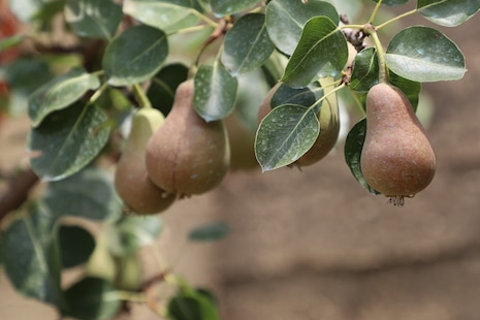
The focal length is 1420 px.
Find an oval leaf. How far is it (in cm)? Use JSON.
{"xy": [67, 140], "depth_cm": 110.6}
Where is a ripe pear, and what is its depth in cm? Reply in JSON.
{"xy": [395, 146], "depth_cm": 92.9}
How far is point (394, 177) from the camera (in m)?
0.92
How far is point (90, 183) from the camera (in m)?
1.39
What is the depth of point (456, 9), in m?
0.97
